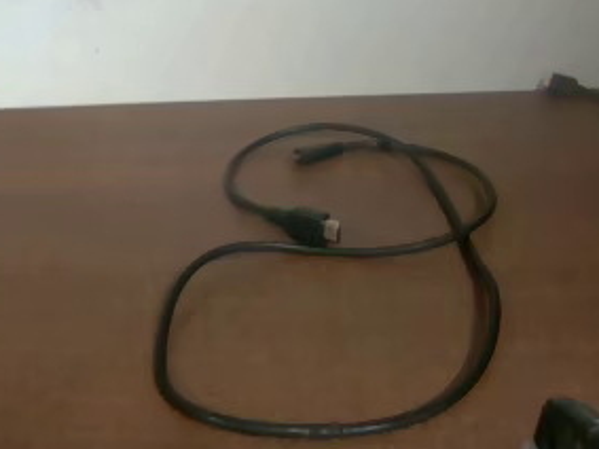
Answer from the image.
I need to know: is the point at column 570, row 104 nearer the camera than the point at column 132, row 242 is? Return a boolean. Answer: False
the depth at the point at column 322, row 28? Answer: Somewhere near 59.4 cm.
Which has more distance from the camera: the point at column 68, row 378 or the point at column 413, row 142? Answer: The more distant is the point at column 413, row 142.
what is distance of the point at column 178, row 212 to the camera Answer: I'd estimate 46.1 cm.
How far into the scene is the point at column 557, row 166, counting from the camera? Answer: I'd say 53.0 cm.
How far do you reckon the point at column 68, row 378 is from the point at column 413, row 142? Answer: The distance is about 33.5 cm.
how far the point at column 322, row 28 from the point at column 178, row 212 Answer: ~23.3 cm
